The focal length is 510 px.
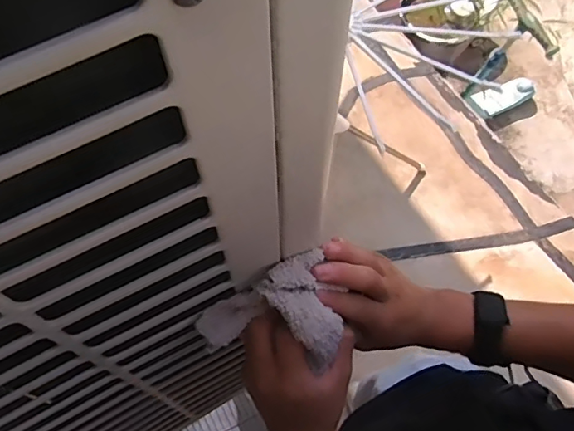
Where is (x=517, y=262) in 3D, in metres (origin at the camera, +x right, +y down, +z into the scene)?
(0.726, 0.147, 1.674)

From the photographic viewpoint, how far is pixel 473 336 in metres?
0.444

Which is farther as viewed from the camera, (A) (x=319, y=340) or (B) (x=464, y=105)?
(B) (x=464, y=105)

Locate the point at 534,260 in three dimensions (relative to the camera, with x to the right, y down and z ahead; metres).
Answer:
(0.788, 0.143, 1.692)

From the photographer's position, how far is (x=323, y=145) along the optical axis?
26.0 centimetres

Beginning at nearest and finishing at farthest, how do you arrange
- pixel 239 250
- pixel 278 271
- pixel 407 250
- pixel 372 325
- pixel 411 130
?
pixel 239 250 → pixel 278 271 → pixel 372 325 → pixel 407 250 → pixel 411 130

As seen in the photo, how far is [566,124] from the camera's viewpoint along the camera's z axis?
8.461 feet

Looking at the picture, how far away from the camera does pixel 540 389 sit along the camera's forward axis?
55.2 cm

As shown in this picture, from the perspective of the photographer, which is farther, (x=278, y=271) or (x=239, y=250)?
(x=278, y=271)

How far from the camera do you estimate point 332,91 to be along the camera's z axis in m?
0.226

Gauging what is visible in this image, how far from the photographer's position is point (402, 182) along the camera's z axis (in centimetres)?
178.5

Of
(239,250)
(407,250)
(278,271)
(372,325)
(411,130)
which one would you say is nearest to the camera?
(239,250)

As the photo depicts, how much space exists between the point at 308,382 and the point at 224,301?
80 mm

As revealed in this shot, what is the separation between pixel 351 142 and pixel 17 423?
1.456m

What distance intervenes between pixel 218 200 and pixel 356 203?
148.1 cm

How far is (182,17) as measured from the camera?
0.139 metres

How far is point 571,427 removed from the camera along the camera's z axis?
354 millimetres

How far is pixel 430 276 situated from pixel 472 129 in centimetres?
62.9

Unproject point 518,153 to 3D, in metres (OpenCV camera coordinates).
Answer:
(1.112, -0.300, 2.558)

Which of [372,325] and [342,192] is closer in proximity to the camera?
[372,325]

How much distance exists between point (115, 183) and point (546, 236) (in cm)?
186.2

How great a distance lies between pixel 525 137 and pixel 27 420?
2.642 m

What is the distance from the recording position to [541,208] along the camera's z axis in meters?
1.785
